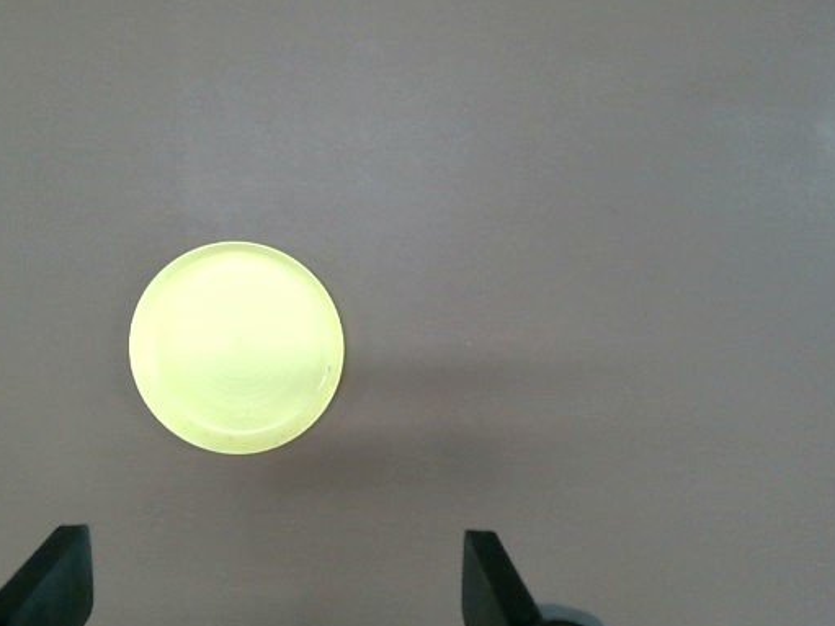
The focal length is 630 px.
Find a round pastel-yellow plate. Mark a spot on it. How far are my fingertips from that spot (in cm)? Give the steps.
Where the fingertips would meet: pixel (282, 543), depth ≈ 16.4 cm
Round pastel-yellow plate: pixel (234, 342), depth ≈ 56.1 cm
Forward = object depth − fingertip depth = 56.1 − 16.4 = 39.7 cm
Right of the fingertips ≈ -6.9 cm
Down from the fingertips ≈ -3.4 cm
Total distance = √(forward² + right² + down²) = √(39.7² + (-6.9)² + (-3.4)²) = 40.4 cm
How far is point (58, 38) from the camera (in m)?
0.539
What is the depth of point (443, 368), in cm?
56.2
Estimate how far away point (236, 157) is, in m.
0.547
